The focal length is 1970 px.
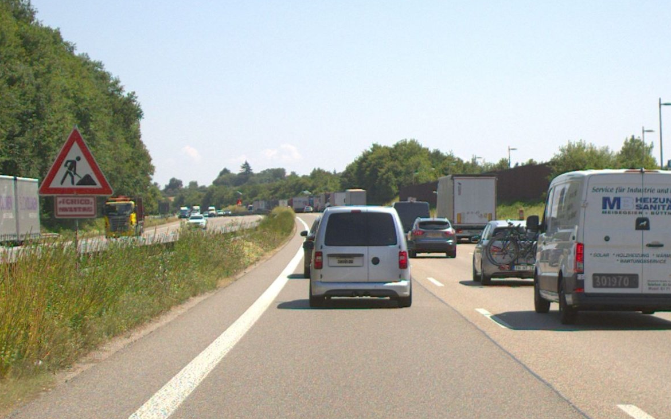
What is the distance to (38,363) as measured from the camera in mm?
19259

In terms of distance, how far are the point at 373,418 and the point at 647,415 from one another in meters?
2.24

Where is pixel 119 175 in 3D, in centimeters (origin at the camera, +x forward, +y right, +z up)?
(3019, -331, 52)

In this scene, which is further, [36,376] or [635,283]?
[635,283]

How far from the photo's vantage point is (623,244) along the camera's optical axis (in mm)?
27044

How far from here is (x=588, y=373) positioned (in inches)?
782

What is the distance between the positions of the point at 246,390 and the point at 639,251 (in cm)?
1066

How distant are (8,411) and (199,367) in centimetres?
451

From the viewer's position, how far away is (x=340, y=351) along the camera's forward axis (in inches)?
901

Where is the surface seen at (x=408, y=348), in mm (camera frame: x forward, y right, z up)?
(23325, 870, -1646)

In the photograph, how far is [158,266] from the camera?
105 ft

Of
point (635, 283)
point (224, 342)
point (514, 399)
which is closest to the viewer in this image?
point (514, 399)

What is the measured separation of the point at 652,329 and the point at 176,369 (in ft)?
31.5

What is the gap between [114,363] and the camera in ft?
71.0

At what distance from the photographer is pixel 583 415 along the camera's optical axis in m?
15.6

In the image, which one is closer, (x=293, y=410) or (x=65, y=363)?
(x=293, y=410)

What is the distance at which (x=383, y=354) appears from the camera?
72.9ft

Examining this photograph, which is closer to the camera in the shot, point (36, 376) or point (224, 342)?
point (36, 376)

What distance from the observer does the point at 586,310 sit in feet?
92.0

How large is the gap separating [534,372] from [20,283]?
581 centimetres

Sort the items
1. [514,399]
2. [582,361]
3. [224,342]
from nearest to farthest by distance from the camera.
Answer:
[514,399], [582,361], [224,342]

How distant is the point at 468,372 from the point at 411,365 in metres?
0.79

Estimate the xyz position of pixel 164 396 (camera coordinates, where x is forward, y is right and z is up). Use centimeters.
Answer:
(1715, -149, -162)
